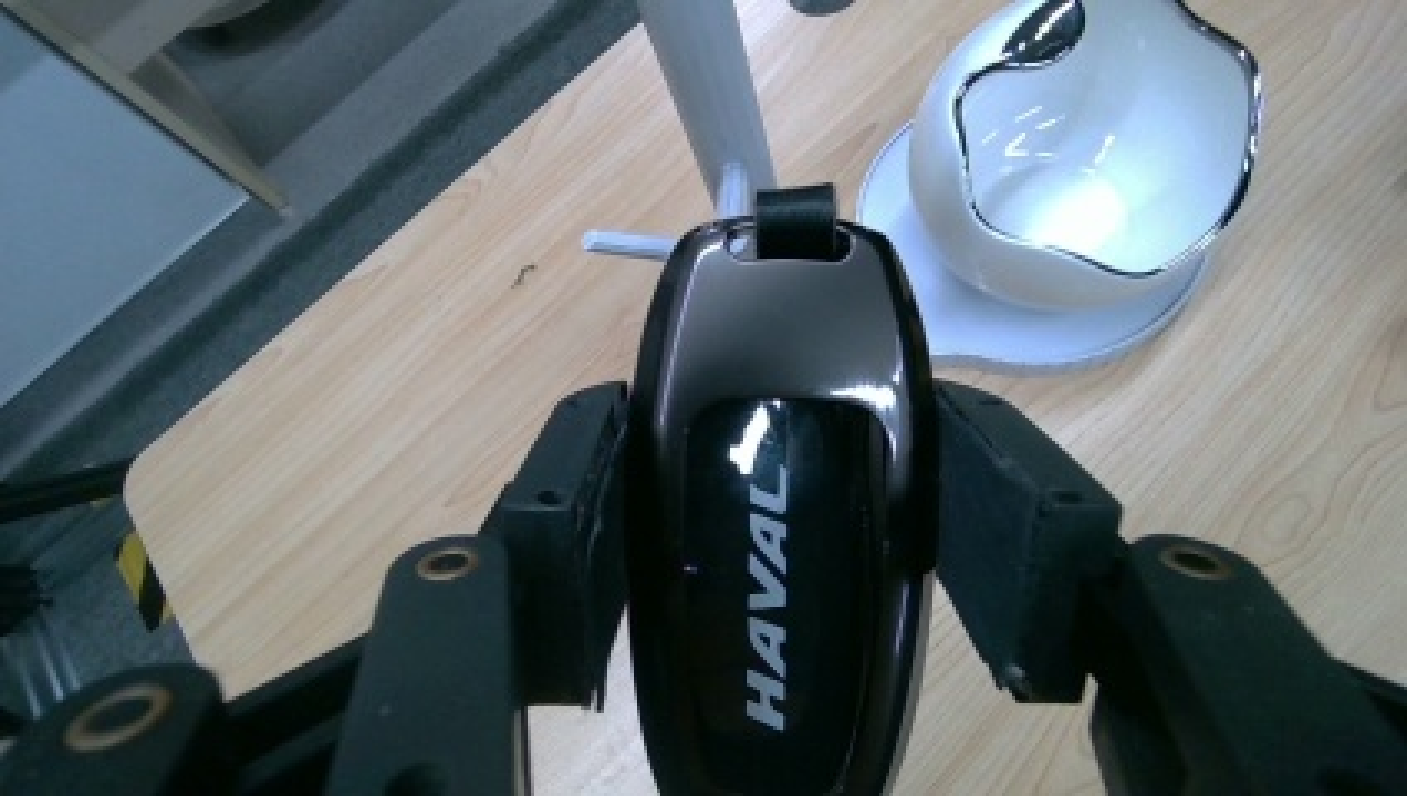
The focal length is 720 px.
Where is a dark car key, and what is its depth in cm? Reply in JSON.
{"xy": [781, 499], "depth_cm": 9.1}
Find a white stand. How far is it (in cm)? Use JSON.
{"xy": [721, 87], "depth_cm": 16.2}
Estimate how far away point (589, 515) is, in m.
0.080
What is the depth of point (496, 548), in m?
0.071
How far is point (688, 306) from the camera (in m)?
0.098
